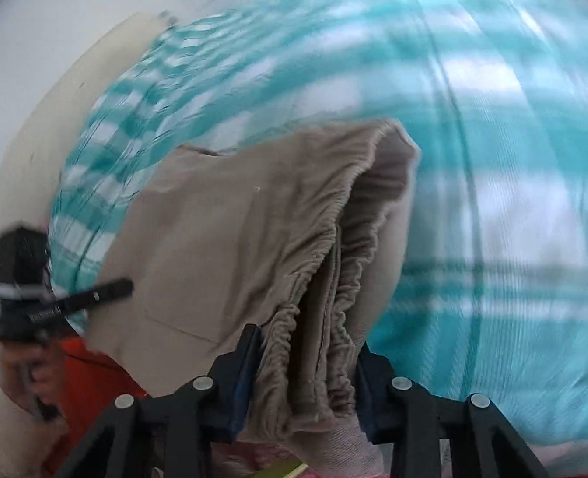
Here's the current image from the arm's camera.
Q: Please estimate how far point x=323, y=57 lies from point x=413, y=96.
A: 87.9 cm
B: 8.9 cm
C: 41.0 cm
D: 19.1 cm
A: D: 19.1 cm
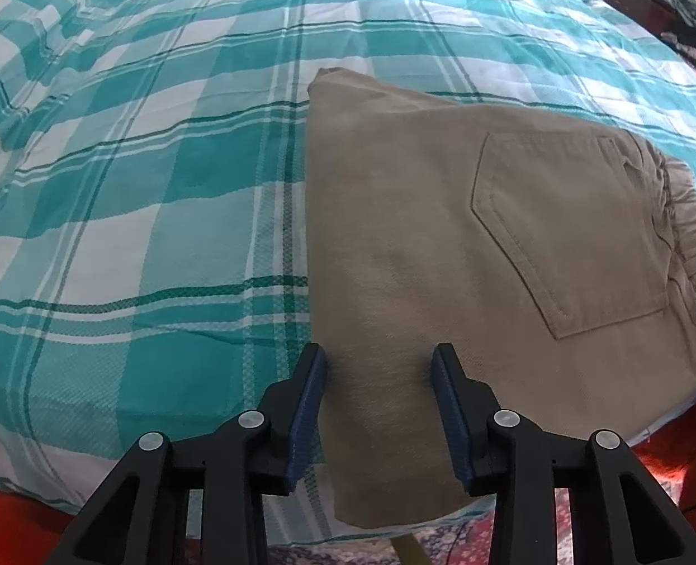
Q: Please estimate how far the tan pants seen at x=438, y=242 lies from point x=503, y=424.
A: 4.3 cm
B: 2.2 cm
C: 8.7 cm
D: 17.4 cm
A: C: 8.7 cm
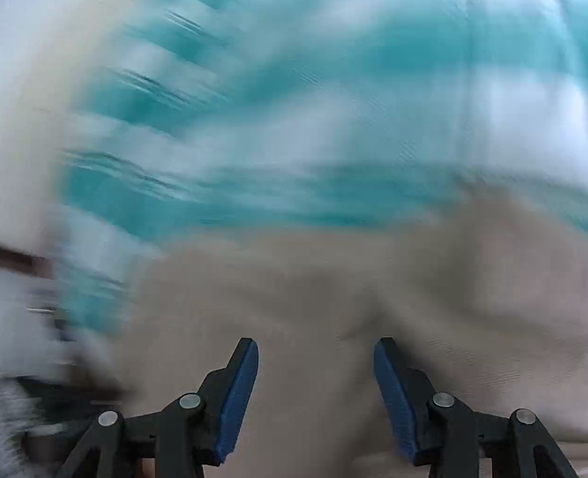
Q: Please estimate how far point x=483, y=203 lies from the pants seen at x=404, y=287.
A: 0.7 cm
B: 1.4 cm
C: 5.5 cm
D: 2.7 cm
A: C: 5.5 cm
